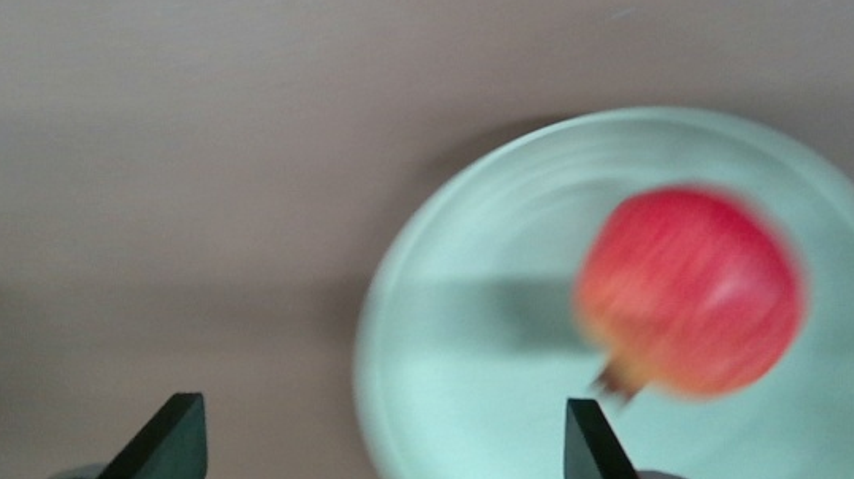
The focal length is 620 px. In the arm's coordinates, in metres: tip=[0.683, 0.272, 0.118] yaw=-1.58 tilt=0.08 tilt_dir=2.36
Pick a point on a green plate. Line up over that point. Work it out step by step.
Green plate: at (459, 436)
Where the gripper would land: (417, 280)
Gap right in the image ≈ 0.018 m
Gap up in the image ≈ -0.079 m
Image right, in the arm's axes = (cos(yaw), sin(yaw)) = (cos(-1.58), sin(-1.58)) = (-0.009, -1.000)
Image up, in the arm's axes = (-sin(yaw), cos(yaw)) = (1.000, -0.009)
Move = gap right * image right + gap up * image up = 0.018 * (-0.009, -1.000) + (-0.079) * (1.000, -0.009) = (-0.079, -0.017) m
Target = tip + move = (0.683, 0.272) + (-0.079, -0.017) = (0.604, 0.255) m
Length of the move = sqrt((-0.079)^2 + (-0.017)^2) = 0.081 m
Lined up before moving (within 0.02 m)? 0.081 >= 0.02, so no
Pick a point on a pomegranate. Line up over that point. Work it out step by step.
Pomegranate: at (692, 289)
Where the gripper would land: (417, 280)
Gap right in the image ≈ 0.097 m
Gap up in the image ≈ 0.016 m
Image right, in the arm's axes = (cos(yaw), sin(yaw)) = (cos(-1.58), sin(-1.58)) = (-0.009, -1.000)
Image up, in the arm's axes = (-sin(yaw), cos(yaw)) = (1.000, -0.009)
Move = gap right * image right + gap up * image up = 0.097 * (-0.009, -1.000) + 0.016 * (1.000, -0.009) = (0.015, -0.097) m
Target = tip + move = (0.683, 0.272) + (0.015, -0.097) = (0.698, 0.175) m
Length of the move = sqrt(0.015^2 + (-0.097)^2) = 0.098 m
Lined up before moving (within 0.02 m)? 0.098 >= 0.02, so no
